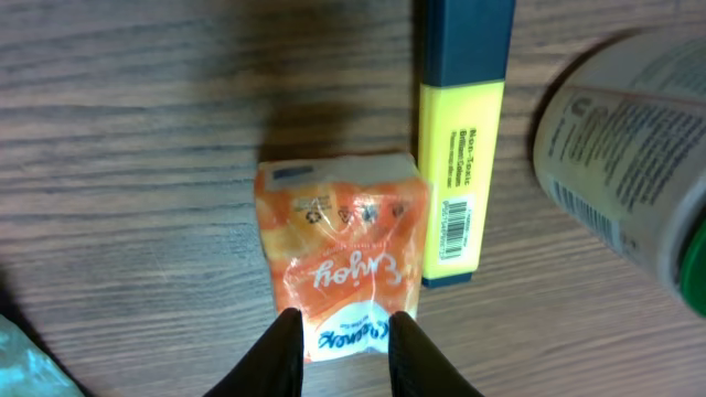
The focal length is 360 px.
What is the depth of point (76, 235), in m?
0.121
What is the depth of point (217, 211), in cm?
12.5
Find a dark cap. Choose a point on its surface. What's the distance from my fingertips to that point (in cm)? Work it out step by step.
Where the fingertips would meet: at (349, 328), depth ≈ 9.5 cm
Dark cap: at (469, 23), depth ≈ 9.4 cm
Forward = object depth - fingertip depth = 9.4 - 9.5 = -0.1 cm
Right of the fingertips ≈ 3.2 cm
Down from the fingertips ≈ -8.0 cm
Distance = √(forward² + right² + down²) = √((-0.1)² + 3.2² + (-8.0)²) = 8.6 cm
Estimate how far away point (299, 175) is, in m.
0.104
